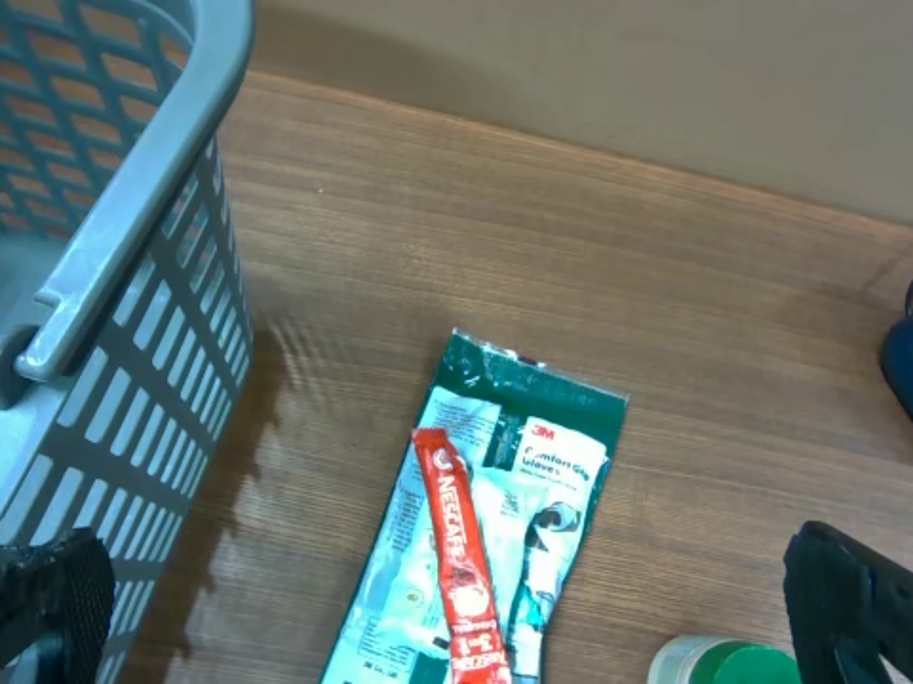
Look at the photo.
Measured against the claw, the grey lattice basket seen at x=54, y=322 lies left.
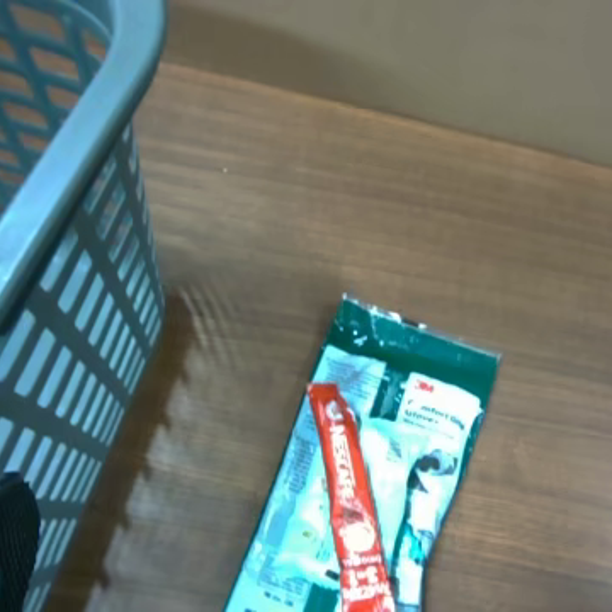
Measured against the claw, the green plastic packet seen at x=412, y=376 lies right.
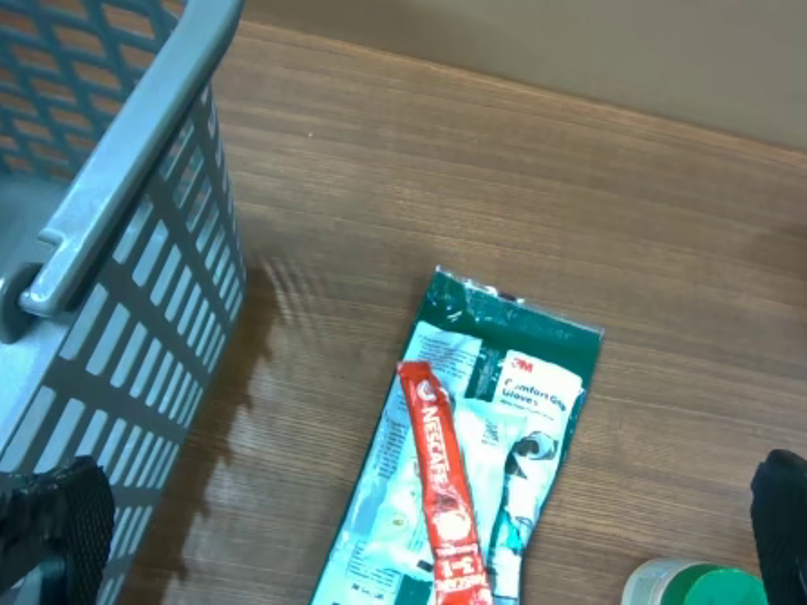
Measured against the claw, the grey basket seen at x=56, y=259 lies left.
